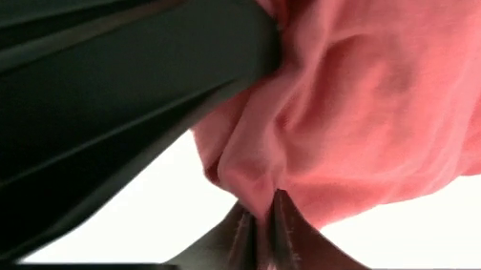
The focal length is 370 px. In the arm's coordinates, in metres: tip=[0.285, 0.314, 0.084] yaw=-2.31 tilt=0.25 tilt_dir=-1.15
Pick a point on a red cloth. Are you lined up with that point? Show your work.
Red cloth: at (423, 74)
Where the gripper would land: (263, 199)
Gap right in the image ≈ 0.064 m
Gap up in the image ≈ 0.042 m
Image right, in the arm's axes = (cos(yaw), sin(yaw)) = (cos(-2.31), sin(-2.31)) = (-0.674, -0.739)
Image up, in the arm's axes = (-sin(yaw), cos(yaw)) = (0.739, -0.674)
Move = gap right × image right + gap up × image up = 0.064 × (-0.674, -0.739) + 0.042 × (0.739, -0.674) = (-0.012, -0.076) m
Goal = tip + move = (0.285, 0.314) + (-0.012, -0.076) = (0.273, 0.238) m
Length of the move = √((-0.012)² + (-0.076)²) = 0.077 m
Lined up (within 0.02 m)? 0.077 ≥ 0.02, so no
